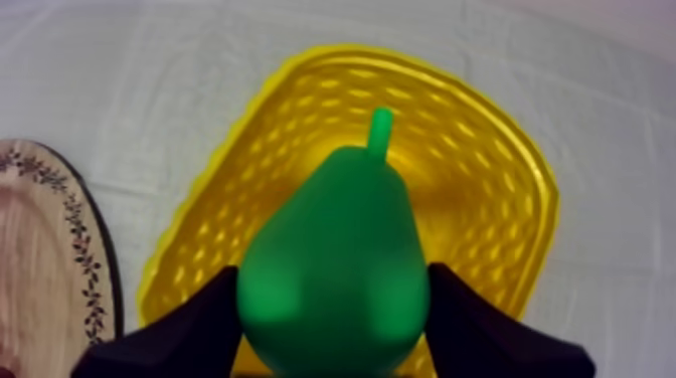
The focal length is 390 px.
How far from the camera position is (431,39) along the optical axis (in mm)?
338

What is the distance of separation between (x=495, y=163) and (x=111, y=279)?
29.0 centimetres

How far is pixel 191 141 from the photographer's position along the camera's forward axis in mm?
296

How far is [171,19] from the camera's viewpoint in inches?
12.67

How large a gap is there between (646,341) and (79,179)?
55.6cm

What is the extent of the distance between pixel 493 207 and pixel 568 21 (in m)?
0.275

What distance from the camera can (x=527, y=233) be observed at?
0.217 m

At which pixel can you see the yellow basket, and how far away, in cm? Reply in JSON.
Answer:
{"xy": [483, 171], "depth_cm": 25.5}

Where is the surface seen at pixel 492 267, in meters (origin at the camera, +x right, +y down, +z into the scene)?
(0.090, 0.048, 0.231)

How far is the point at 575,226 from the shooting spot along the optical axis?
1.012ft

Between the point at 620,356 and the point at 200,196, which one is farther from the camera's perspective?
the point at 620,356

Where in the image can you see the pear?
(332, 231)

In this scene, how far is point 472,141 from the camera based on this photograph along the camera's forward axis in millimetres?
246

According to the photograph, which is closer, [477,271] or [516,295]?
[516,295]

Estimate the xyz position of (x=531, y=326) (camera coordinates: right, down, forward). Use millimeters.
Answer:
(151, 112, 285)

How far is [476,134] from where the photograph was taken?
23.8 cm

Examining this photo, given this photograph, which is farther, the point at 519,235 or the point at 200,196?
the point at 519,235

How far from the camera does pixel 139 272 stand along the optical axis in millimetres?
268

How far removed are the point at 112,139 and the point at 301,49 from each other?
7.23 inches
